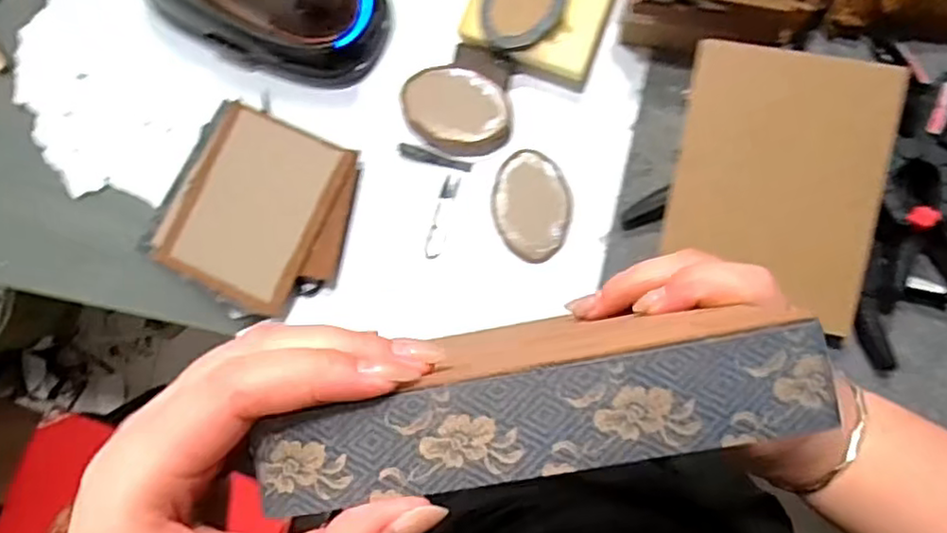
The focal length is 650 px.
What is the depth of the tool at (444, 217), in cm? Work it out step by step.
Edge pixels: (453, 174), (430, 259)
Actual size across the line of sight ≈ 10.2 cm
Apparent size = √((453 - 430)² + (259 - 174)²) = 88 px
Depth = focal length × actual size / apparent size = 650 × 10.2 / 88 = 75.3 cm
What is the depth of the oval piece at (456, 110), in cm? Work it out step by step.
Edge pixels: (401, 109), (511, 109)
Actual size across the line of sight ≈ 12.9 cm
Apparent size = 511 - 401 = 110 px
Depth = focal length × actual size / apparent size = 650 × 12.9 / 110 = 76.2 cm
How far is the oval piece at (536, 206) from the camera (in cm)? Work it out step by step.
Edge pixels: (531, 150), (531, 263)
Actual size across the line of sight ≈ 13.2 cm
Apparent size = 263 - 150 = 113 px
Depth = focal length × actual size / apparent size = 650 × 13.2 / 113 = 75.9 cm
